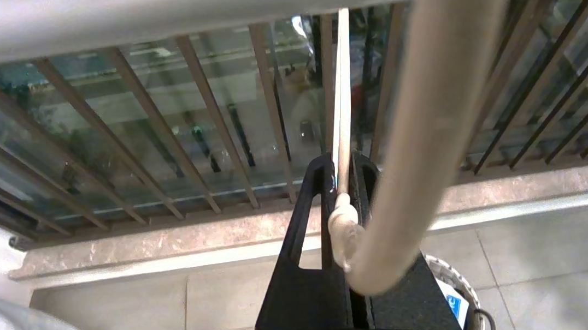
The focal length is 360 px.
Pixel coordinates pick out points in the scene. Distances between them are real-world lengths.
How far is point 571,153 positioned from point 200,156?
49.99 inches

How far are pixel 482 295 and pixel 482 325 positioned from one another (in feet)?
1.401

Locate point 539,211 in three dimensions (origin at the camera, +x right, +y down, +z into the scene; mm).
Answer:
(1006, 192, 1402)

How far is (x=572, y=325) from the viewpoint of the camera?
121.6 cm

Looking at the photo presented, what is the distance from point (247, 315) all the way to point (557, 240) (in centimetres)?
127.1

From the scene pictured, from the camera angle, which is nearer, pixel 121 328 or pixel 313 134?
pixel 313 134

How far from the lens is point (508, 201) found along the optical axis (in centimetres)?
122.2

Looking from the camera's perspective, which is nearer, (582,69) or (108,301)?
(582,69)

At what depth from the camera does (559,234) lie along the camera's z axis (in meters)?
1.386

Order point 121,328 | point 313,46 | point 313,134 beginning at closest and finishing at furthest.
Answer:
point 313,46, point 313,134, point 121,328

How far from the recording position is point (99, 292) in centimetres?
143.5

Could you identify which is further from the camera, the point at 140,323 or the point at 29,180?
the point at 140,323

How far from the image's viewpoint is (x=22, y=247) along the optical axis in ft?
4.322

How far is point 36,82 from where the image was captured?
0.739 metres

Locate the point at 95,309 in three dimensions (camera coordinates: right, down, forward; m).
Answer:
(-0.779, 0.570, 1.403)

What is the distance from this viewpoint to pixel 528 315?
1254 mm

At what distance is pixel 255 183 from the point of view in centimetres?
118.8

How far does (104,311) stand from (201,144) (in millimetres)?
902

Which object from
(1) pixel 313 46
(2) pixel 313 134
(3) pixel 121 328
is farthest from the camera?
(3) pixel 121 328

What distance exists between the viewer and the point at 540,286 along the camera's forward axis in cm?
129.7

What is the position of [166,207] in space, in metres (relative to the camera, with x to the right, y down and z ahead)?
(-0.431, 0.146, 1.224)

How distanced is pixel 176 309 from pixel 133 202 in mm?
464

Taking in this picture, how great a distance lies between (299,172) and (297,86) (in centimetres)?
38.7
